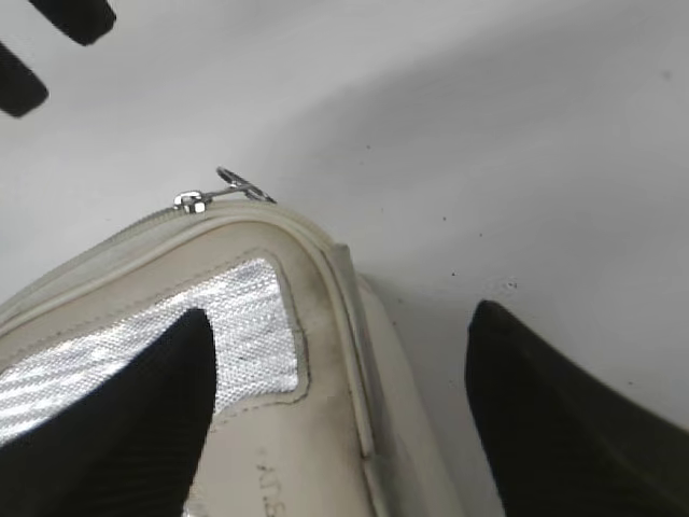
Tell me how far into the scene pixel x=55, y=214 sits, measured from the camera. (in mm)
319 mm.
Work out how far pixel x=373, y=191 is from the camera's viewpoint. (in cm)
28.3 cm.
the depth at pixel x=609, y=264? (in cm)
25.3 cm.
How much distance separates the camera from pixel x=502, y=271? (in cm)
26.3 cm.
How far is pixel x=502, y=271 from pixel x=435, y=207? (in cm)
4.7 cm.
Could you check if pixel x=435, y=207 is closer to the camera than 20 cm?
No.
